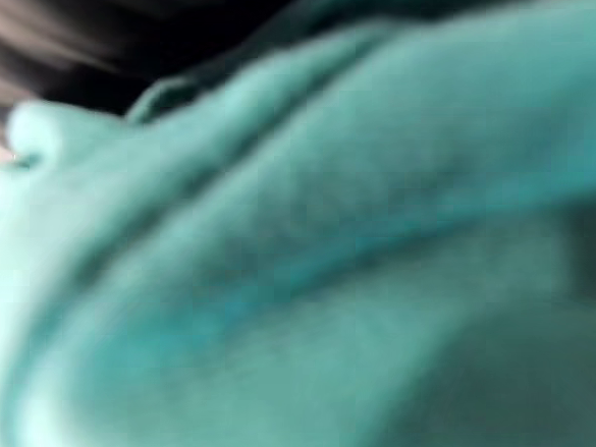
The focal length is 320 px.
(1) Depth-wise, point <12, 77> or point <93, 442>: which comes first?
Solution: point <93, 442>
(2) From where the camera stands, is point <264, 52> or point <192, 364> closer?
Solution: point <192, 364>
(3) How far is point <60, 165> from where the picture was taken, in inches? Number only.
Solution: 3
(4) Looking at this photo, what's the depth of point <60, 171>, in inches? Number only.
Solution: 3
(5) Estimate the distance between the camera and point <29, 122>. Measure in inches. Number only.
Solution: 3
